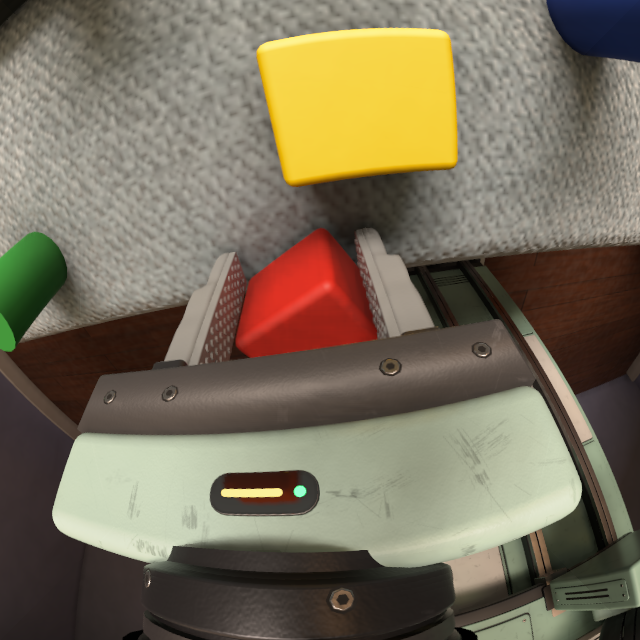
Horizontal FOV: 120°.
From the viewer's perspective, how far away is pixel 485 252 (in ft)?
0.517

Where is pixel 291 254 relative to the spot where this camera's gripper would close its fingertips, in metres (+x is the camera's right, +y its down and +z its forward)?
(-0.002, 0.002, -0.013)

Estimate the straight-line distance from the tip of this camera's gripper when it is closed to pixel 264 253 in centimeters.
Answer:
1.8

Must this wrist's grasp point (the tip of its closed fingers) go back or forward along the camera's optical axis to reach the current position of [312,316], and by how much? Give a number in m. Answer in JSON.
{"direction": "back", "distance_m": 0.040}

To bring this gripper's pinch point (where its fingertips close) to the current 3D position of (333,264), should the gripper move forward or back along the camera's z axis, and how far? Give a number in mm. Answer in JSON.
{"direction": "back", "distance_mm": 35}

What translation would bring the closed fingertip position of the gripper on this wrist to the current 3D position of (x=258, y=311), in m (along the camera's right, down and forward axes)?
(-0.014, 0.028, -0.027)

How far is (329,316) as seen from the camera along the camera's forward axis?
110 mm

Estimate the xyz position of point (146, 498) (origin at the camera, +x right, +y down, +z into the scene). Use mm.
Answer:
(-33, 34, 44)

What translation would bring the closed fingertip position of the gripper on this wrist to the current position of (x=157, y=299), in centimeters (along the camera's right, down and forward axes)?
(-8.8, 1.9, 1.9)

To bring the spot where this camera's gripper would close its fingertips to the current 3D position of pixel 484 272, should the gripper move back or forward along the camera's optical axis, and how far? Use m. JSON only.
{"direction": "forward", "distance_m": 0.670}

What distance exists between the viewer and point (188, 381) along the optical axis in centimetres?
6.7

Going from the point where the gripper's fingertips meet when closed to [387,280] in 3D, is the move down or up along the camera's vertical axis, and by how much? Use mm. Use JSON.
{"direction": "down", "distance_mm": 18}

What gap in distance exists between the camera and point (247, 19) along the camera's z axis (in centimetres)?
7.6

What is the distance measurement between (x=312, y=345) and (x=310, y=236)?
51mm

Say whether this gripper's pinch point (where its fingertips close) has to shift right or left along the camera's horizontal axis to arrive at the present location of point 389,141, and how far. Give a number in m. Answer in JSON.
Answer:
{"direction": "right", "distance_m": 0.032}

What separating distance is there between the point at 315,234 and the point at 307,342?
0.049 meters

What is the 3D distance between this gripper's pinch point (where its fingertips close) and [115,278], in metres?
0.112

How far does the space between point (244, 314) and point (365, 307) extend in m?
0.051

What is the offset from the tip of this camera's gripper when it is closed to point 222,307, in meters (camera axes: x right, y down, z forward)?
(-0.028, 0.026, -0.031)

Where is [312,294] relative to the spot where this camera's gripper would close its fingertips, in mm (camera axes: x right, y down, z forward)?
(8, 23, -44)
